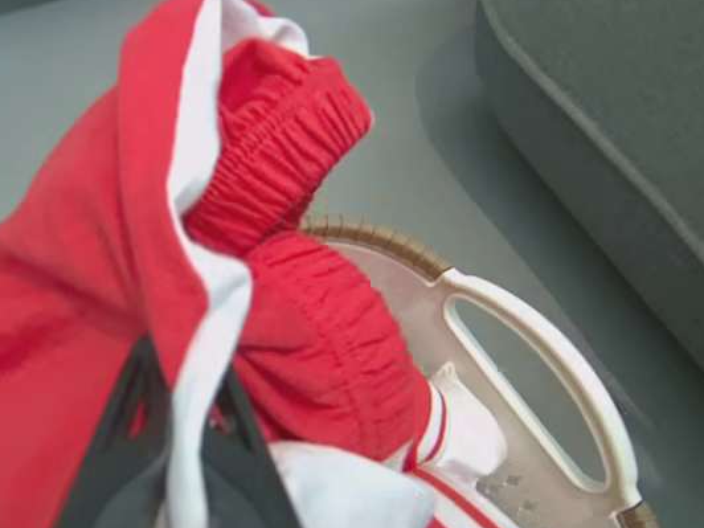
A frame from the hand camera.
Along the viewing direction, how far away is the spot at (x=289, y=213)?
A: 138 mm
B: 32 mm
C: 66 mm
A

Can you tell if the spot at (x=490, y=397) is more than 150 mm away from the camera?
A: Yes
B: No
A

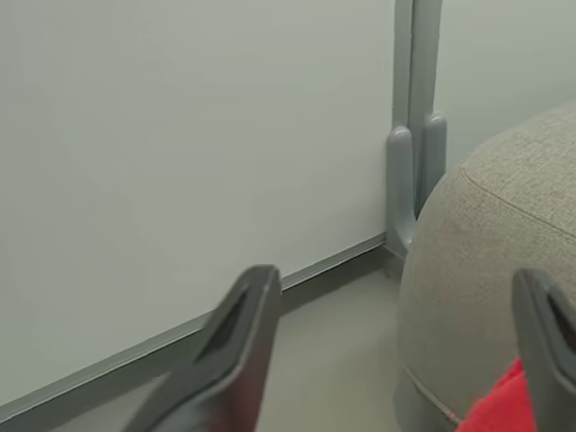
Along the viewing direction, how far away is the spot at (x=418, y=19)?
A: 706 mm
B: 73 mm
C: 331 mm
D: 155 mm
A

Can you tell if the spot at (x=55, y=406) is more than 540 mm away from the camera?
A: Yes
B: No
A

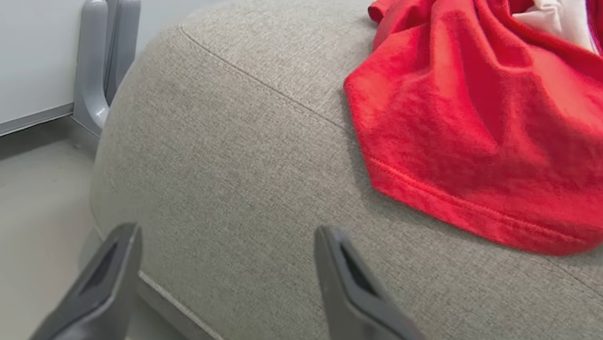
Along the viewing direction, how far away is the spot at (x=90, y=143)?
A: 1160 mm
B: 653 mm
B

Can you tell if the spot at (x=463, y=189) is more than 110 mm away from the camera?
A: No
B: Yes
B

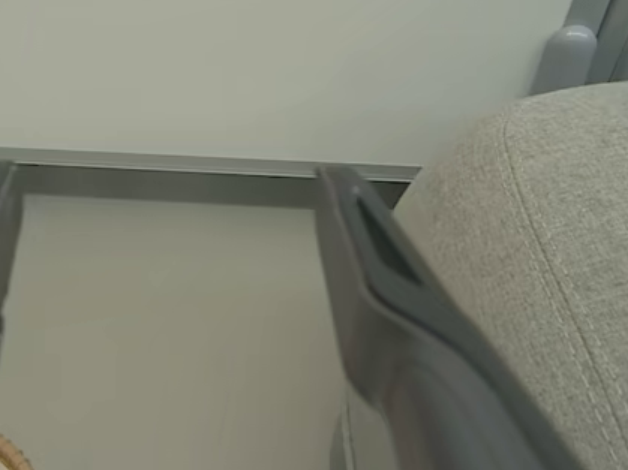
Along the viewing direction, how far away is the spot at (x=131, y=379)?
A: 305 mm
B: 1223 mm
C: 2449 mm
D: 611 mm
D

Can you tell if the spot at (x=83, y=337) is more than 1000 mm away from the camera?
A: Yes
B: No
B

